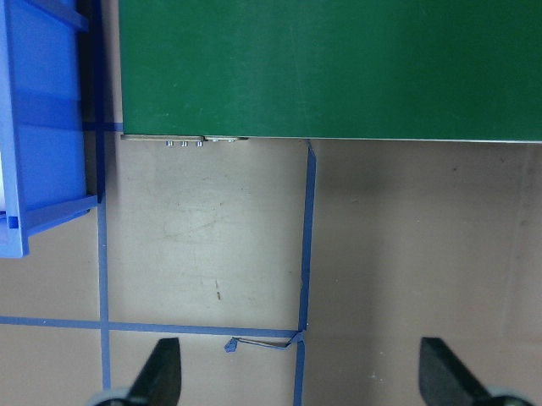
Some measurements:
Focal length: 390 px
Query: Which object lies further away from the lens, the point at x=512, y=362 or the point at x=242, y=111?
Result: the point at x=512, y=362
Query: Guess how far the point at x=389, y=108 is from the lens.
Result: 36cm
Query: Next, the distance between the point at x=512, y=362 and the point at x=295, y=96.
Result: 41cm
Query: Relative to the camera, is the point at x=348, y=286 nearer than the point at x=295, y=96? Answer yes or no.
Result: no
Query: Distance of the point at x=28, y=338 from the lens?
Result: 48cm
